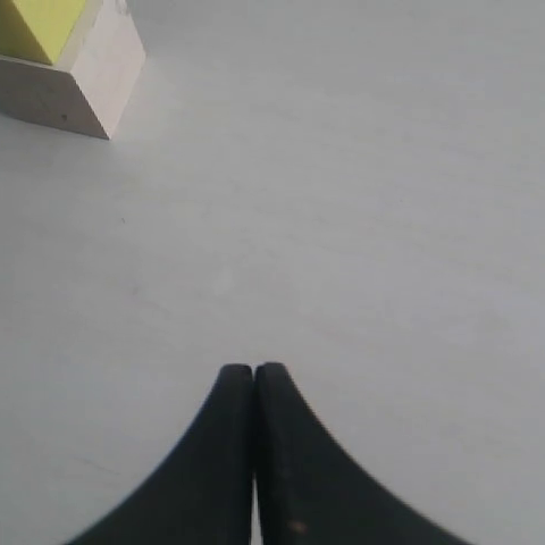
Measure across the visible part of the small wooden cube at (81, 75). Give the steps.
Physical span ≈ 11.3 cm
Edge pixels: (5, 107), (144, 50)
Apparent span = √((144 − 5)² + (107 − 50)²) = 150 px
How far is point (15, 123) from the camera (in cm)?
44.1
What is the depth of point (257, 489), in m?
0.107
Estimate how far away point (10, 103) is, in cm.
42.1
